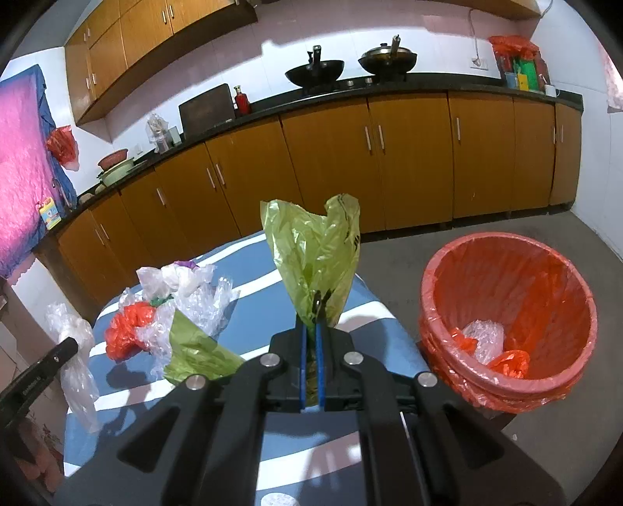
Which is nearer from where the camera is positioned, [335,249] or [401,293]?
[335,249]

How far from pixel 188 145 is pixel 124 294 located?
94.7 cm

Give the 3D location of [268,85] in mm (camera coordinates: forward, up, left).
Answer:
(1259, 1092, 271)

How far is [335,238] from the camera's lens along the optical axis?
108 mm

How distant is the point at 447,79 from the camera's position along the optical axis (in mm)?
1063

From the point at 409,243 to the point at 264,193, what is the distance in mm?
771

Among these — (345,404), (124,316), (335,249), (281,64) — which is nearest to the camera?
(345,404)

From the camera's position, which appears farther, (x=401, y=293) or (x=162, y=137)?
(x=162, y=137)

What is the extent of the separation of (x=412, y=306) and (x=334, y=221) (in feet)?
2.828

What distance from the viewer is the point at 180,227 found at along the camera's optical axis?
50.02 inches

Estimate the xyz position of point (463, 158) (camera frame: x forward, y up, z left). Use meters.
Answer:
(0.903, 0.457, -0.734)

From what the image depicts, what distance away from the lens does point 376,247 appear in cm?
120.3

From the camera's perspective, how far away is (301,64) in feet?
3.810

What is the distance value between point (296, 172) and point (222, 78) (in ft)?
3.287

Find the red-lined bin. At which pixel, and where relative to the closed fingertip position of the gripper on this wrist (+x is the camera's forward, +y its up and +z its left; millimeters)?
[506, 311], offset (210, -76, -381)

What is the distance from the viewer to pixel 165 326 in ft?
0.763

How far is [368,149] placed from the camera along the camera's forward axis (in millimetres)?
955

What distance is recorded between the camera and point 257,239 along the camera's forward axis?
47.4 cm
